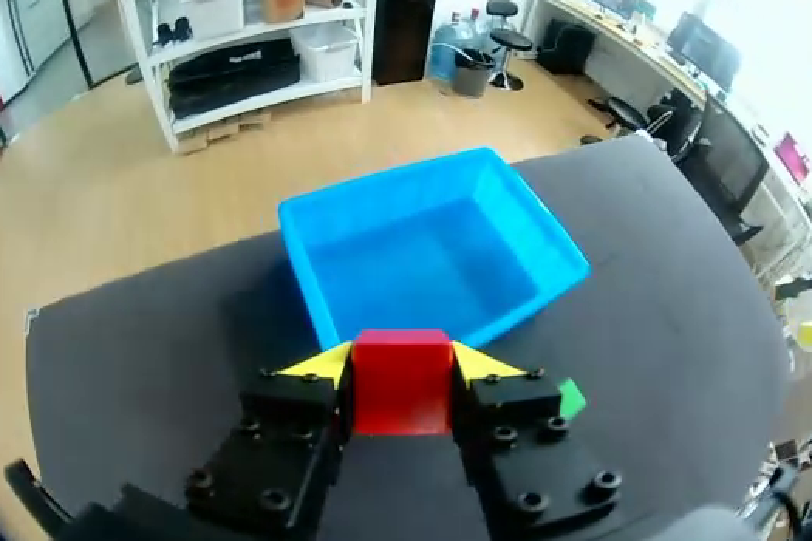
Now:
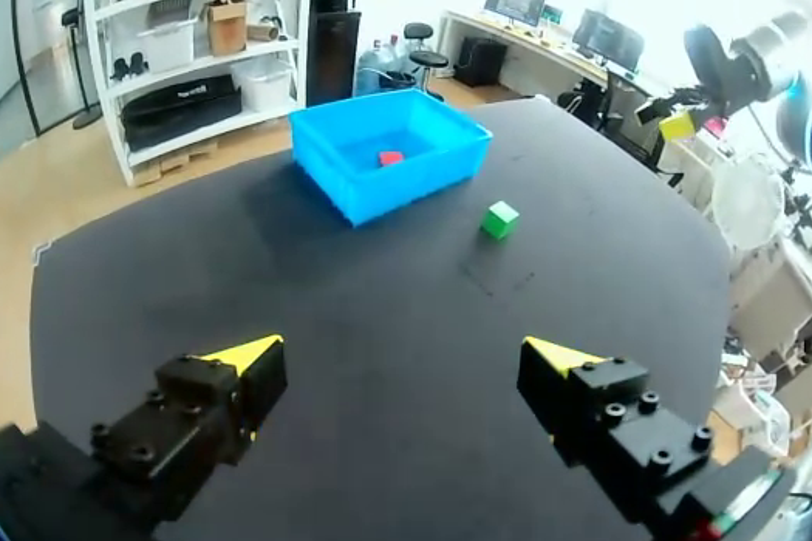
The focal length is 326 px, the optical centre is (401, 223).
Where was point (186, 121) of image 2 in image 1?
[236, 89]
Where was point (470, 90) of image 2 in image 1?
[553, 77]
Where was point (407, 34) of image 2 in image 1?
[489, 10]
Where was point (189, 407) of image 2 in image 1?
on the gripper
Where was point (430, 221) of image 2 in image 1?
hidden
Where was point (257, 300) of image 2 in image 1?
hidden
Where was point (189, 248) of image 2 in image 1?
[163, 376]
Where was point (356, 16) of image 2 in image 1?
out of view
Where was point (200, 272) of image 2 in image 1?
[174, 415]
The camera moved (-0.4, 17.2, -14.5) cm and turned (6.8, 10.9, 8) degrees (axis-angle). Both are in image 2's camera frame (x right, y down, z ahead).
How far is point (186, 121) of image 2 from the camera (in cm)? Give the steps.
In image 1: (236, 89)
Lens distortion: too large to triangulate
Estimated depth ≈ 140.0 cm
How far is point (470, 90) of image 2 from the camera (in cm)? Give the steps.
In image 1: (553, 77)
Lens distortion: too large to triangulate
Estimated depth ≈ 276.2 cm
